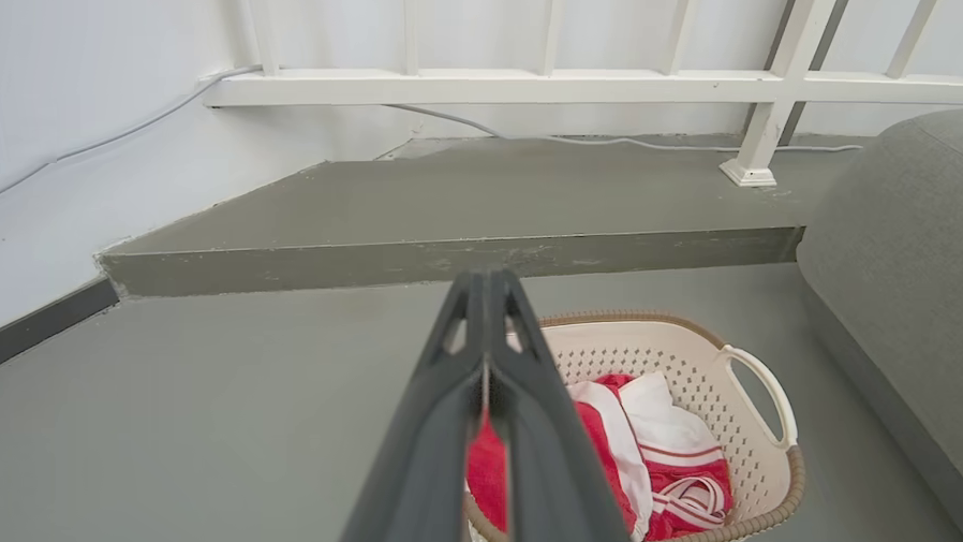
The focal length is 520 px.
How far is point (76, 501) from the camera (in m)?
0.515
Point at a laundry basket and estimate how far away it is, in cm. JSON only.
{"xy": [604, 342], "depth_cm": 56.1}
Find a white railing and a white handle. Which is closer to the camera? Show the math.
White railing: pixel (790, 85), depth ≈ 81.1 cm
White handle: pixel (728, 353), depth ≈ 50.8 cm
Depths: 50.8 < 81.1
Closer to the camera: white handle
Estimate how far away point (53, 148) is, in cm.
59.0
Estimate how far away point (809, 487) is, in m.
0.541
